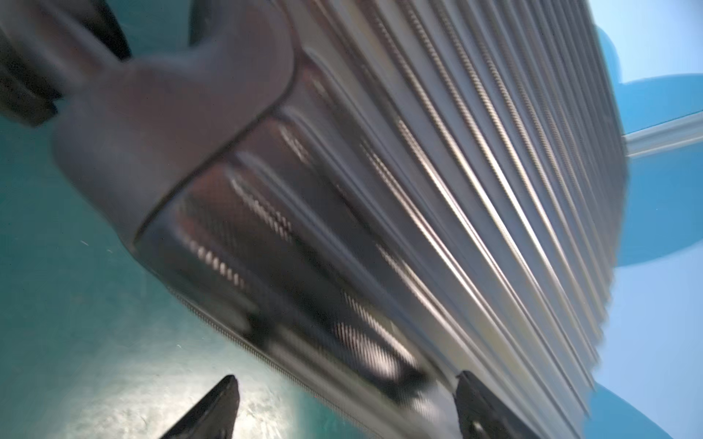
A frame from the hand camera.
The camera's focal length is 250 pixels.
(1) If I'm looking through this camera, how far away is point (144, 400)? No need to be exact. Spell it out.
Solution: twenty-two centimetres
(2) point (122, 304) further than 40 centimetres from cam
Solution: no
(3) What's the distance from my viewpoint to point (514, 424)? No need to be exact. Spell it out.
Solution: seven centimetres
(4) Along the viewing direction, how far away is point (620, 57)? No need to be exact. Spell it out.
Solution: forty-one centimetres
